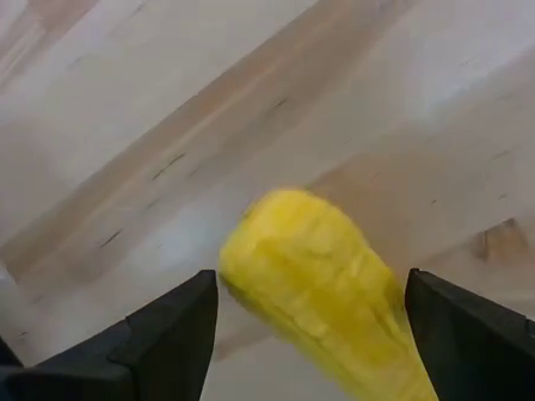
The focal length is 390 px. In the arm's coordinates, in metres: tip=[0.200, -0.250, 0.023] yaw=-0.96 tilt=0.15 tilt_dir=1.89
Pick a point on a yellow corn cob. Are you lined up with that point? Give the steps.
Yellow corn cob: at (318, 297)
Where the gripper would land: (316, 270)
Gap right in the picture ≈ 0.000 m
Gap up in the picture ≈ -0.009 m
Picture right, in the arm's axes = (cos(yaw), sin(yaw)) = (cos(-0.96), sin(-0.96)) = (0.574, -0.819)
Picture up, in the arm's axes = (-sin(yaw), cos(yaw)) = (0.819, 0.574)
Move = gap right × picture right + gap up × picture up = 0.000 × (0.574, -0.819) + (-0.009) × (0.819, 0.574) = (-0.007, -0.005) m
Goal = tip + move = (0.200, -0.250) + (-0.007, -0.005) = (0.193, -0.255) m
Distance to move = √((-0.007)² + (-0.005)²) = 0.009 m
Lined up (within 0.02 m)? 0.009 < 0.02, so yes
